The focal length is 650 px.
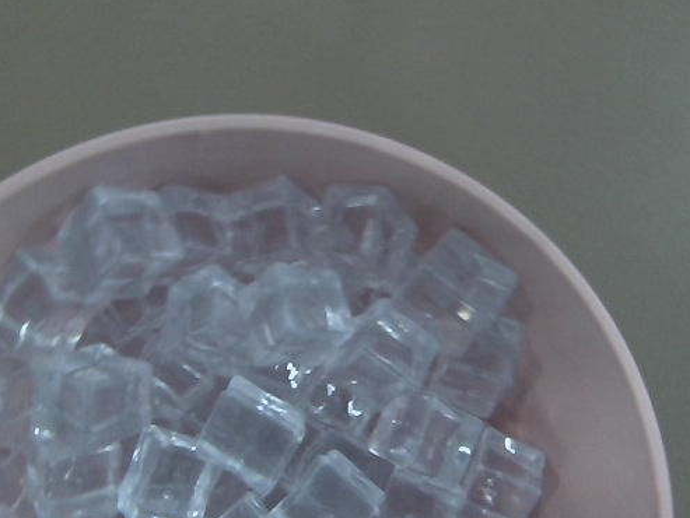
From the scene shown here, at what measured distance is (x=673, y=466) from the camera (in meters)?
0.262

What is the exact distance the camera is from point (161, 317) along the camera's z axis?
182mm

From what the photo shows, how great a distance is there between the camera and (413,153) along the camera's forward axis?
0.526 feet

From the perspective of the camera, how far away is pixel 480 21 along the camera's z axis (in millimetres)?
264

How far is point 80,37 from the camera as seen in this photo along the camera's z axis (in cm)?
24.5

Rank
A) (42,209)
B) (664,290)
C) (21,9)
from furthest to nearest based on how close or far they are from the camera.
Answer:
(664,290), (21,9), (42,209)

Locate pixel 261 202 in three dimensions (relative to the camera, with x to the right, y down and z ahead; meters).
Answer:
(-0.023, -0.015, 0.177)

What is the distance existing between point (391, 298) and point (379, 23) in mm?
127

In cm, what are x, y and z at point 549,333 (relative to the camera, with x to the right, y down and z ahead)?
(5.8, 2.1, 18.2)

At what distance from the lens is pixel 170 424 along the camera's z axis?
182mm

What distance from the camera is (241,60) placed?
0.252 m

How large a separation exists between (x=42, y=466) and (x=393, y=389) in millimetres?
99

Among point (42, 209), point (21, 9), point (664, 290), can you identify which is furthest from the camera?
point (664, 290)

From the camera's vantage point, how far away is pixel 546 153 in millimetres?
264

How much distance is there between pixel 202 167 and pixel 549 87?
0.161 meters

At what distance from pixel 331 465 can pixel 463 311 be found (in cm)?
5.9

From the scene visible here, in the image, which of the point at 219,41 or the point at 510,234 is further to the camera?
the point at 219,41

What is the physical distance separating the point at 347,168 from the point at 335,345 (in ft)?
0.166

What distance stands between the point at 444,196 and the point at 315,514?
0.098 meters

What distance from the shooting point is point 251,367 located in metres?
0.184

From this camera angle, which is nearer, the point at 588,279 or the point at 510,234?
the point at 510,234

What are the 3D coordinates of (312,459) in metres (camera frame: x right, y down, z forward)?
(-0.009, 0.059, 0.189)

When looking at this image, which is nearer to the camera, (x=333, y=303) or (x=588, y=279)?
(x=333, y=303)
